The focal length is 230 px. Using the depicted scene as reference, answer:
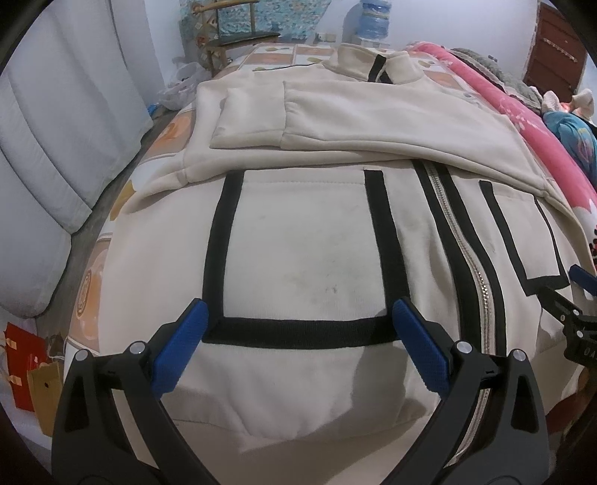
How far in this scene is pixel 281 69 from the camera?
28.6 cm

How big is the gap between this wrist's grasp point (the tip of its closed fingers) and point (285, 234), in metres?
0.039

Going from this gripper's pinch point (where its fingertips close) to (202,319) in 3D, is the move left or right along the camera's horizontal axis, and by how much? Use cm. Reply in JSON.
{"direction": "left", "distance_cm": 4.8}

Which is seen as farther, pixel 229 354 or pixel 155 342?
pixel 229 354

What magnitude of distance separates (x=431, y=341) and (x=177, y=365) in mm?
99

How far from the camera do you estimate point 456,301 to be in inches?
4.28

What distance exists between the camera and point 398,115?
21.0 centimetres

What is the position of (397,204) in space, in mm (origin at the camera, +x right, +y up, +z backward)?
(71, 24, -154)

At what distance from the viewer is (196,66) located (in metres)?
1.253

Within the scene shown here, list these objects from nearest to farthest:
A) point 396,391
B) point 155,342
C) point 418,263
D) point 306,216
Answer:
point 155,342 < point 396,391 < point 418,263 < point 306,216

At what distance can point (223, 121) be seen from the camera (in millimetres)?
187

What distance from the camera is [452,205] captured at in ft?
0.513

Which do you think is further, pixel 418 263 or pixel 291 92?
pixel 291 92

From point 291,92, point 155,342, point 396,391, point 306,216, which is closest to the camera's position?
point 155,342

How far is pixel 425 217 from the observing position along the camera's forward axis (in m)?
0.147

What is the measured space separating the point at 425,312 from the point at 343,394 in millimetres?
64

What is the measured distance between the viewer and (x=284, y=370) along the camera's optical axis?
3.87 inches

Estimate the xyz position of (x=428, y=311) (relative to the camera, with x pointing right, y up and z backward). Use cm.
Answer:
(7.4, -4.2, -11.2)

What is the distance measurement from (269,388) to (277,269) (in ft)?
0.214

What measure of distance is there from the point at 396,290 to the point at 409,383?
0.178 ft

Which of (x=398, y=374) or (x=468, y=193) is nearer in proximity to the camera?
(x=398, y=374)

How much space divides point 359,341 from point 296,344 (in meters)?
0.032

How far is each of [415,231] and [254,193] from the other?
114mm

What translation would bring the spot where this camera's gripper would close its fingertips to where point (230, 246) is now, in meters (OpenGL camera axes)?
(-0.042, 0.030, -0.005)

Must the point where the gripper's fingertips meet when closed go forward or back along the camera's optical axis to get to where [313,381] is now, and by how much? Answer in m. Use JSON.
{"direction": "back", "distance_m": 0.035}

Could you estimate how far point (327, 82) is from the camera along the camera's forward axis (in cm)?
23.5

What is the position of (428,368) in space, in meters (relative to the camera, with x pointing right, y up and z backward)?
(0.049, -0.050, -0.067)
